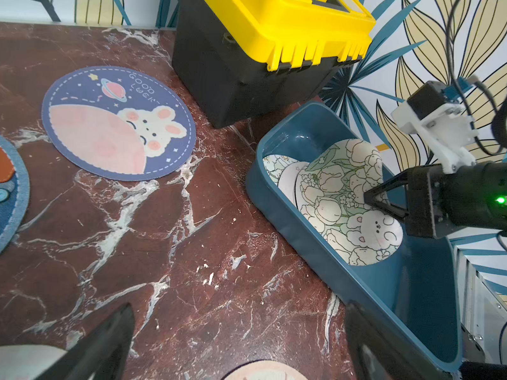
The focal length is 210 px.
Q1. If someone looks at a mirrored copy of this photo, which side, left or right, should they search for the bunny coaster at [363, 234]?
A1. left

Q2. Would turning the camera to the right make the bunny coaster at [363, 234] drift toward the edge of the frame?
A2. no

